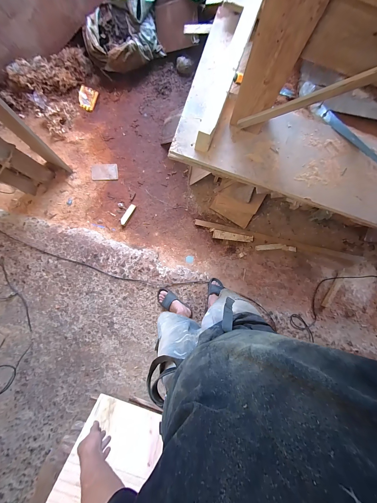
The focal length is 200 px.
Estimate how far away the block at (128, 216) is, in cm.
147.5
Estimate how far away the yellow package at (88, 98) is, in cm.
145.8
